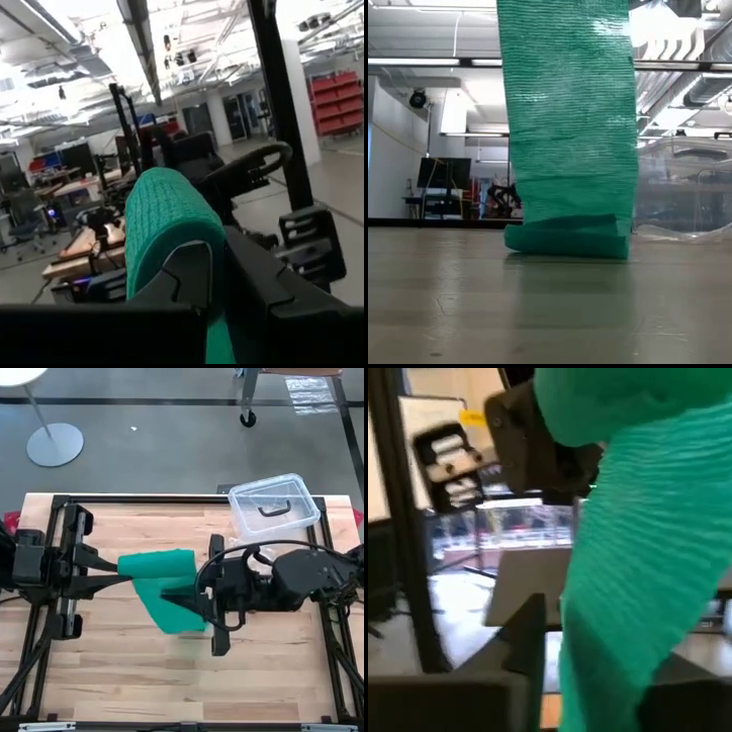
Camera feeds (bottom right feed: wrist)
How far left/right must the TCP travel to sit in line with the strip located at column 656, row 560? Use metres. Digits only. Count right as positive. +0.020
